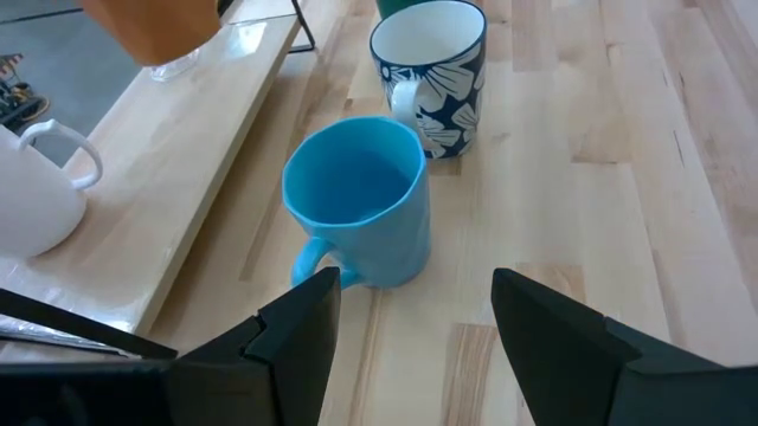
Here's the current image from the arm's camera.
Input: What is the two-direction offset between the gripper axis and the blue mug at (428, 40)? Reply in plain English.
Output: Roughly 1.0 inches to the right and 3.3 inches up.
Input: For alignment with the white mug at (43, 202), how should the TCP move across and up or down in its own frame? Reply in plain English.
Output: In the gripper's own frame, pointing the fingers straight at the white mug at (43, 202) calls for a shift of 10.9 inches to the left and 1.4 inches down.
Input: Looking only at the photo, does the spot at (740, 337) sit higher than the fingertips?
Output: No.
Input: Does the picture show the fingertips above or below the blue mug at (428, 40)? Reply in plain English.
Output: The fingertips appear below the blue mug at (428, 40) in the picture.
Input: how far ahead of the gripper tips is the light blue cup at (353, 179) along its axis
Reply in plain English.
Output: 7.1 inches in the pointing direction.
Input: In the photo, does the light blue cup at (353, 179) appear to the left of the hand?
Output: yes
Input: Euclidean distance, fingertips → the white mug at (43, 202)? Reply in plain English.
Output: I estimate 13.2 inches.
